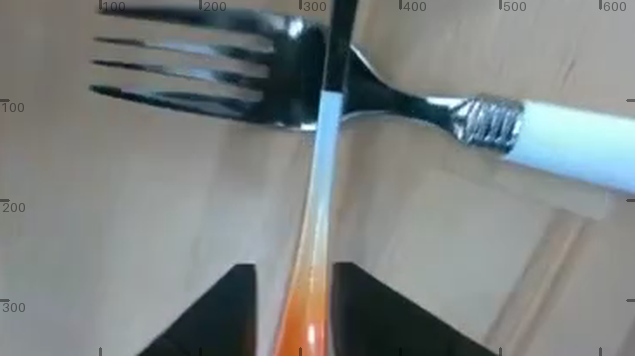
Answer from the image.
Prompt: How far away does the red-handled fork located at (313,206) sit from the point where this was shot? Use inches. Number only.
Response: 4.4

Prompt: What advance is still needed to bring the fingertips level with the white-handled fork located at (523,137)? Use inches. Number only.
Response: 0.7

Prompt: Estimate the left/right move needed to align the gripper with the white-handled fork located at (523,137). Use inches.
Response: 1.9 right

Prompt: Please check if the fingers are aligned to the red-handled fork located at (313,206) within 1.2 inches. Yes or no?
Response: Yes

